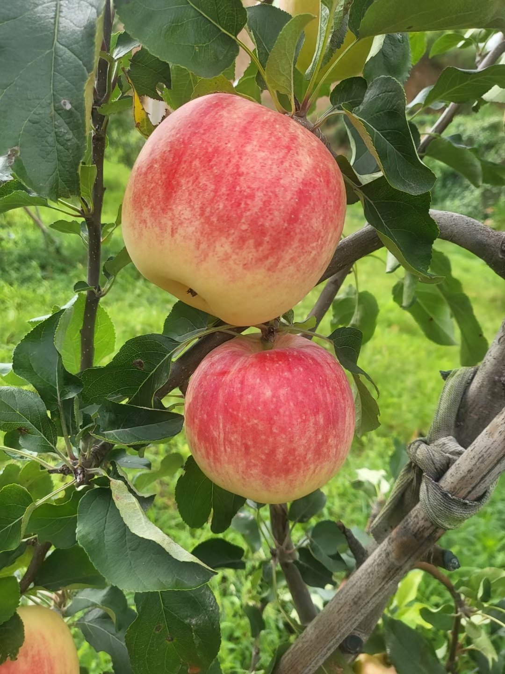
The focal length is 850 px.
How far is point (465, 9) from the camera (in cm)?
29.8
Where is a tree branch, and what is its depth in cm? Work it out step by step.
Pixel: (289, 565)
Opposite edges: (274, 506), (307, 623)
Apparent size = √((307 − 274)² + (623 − 506)²) = 122 px
Physical size ≈ 7.2 cm
Depth = focal length × physical size / apparent size = 850 × 7.2 / 122 = 50.2 cm
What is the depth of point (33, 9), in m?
0.279
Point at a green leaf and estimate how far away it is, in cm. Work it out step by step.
Pixel: (134, 543)
Opposite edges: (80, 502), (188, 588)
Apparent size = √((188 − 80)² + (588 − 502)²) = 138 px
Physical size ≈ 5.1 cm
Depth = focal length × physical size / apparent size = 850 × 5.1 / 138 = 31.4 cm
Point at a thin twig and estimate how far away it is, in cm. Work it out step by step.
Pixel: (33, 565)
Opposite edges: (21, 593), (47, 541)
Apparent size = √((47 − 21)² + (593 − 541)²) = 58 px
Physical size ≈ 2.8 cm
Depth = focal length × physical size / apparent size = 850 × 2.8 / 58 = 41.0 cm
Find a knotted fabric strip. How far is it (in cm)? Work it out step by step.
Pixel: (433, 468)
Opposite edges: (379, 541), (466, 367)
Apparent size = √((466 − 379)² + (541 − 367)²) = 195 px
Physical size ≈ 9.7 cm
Depth = focal length × physical size / apparent size = 850 × 9.7 / 195 = 42.3 cm
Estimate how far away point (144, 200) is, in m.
0.325
